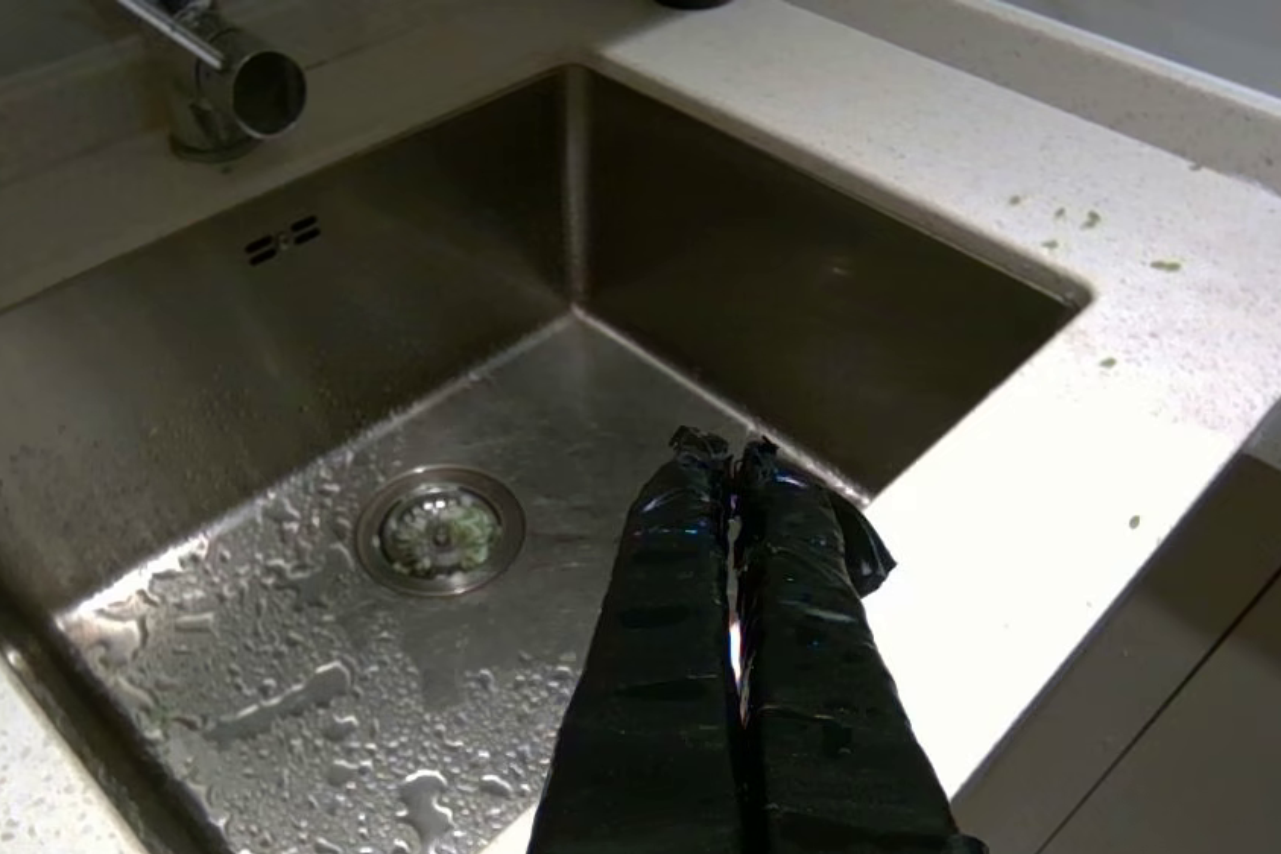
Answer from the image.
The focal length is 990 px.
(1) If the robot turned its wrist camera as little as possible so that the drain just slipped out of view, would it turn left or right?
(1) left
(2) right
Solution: 2
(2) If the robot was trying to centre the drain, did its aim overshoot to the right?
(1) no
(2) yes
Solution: 2
